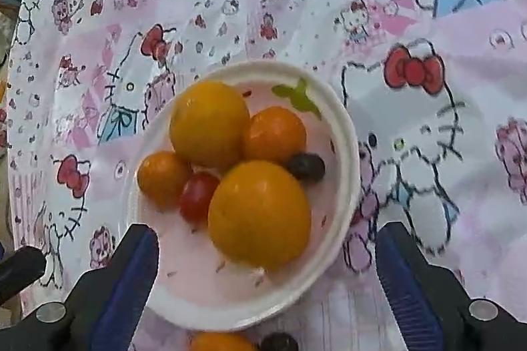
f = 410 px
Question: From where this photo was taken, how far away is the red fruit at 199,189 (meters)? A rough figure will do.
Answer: 0.29 m

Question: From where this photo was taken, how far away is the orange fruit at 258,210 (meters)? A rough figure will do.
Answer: 0.22 m

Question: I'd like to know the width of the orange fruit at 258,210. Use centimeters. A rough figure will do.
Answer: 6 cm

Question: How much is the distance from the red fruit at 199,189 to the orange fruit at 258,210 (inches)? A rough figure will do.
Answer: 3 in

